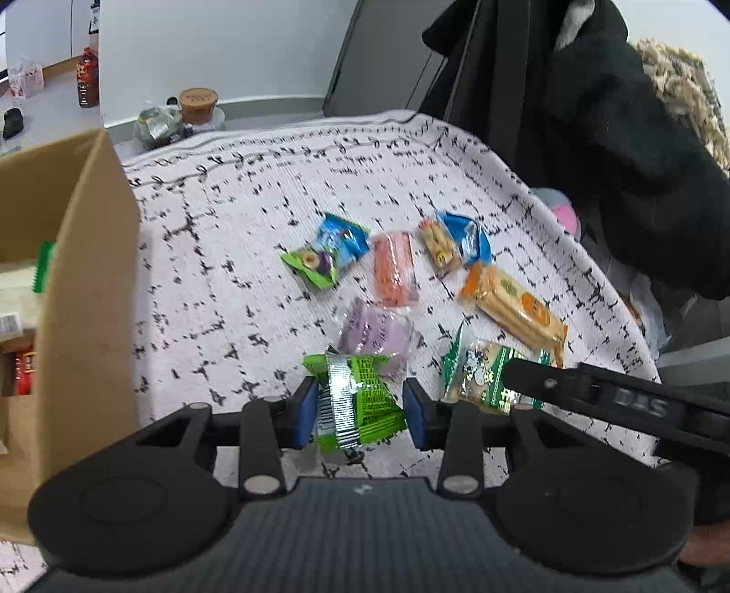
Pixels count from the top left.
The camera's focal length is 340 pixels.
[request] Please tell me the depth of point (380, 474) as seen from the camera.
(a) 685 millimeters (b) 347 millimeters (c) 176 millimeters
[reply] (c)
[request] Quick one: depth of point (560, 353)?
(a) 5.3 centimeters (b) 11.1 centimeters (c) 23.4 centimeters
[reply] (c)
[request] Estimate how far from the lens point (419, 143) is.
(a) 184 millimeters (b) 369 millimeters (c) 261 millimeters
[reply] (b)
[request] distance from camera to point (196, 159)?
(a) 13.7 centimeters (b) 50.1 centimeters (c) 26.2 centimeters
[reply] (c)
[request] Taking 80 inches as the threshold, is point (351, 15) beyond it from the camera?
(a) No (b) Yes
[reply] (a)
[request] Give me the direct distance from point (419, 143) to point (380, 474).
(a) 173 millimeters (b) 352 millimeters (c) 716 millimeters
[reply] (b)
